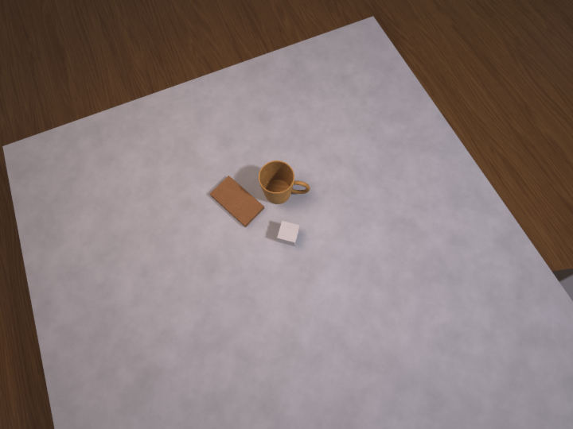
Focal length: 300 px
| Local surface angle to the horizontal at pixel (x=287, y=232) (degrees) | 0 |
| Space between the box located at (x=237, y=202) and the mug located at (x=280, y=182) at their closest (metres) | 0.020 |
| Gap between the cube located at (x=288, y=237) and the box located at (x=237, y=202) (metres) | 0.066 |
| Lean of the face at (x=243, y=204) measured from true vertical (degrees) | 90 |
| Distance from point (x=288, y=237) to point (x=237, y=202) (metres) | 0.166 |
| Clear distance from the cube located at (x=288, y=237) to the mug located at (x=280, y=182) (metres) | 0.054 |
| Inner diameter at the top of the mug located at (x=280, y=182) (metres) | 0.080 |
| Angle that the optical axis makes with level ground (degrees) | 73 |
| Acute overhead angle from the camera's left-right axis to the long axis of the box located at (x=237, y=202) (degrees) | 42 |
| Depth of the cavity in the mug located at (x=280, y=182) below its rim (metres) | 0.091 |
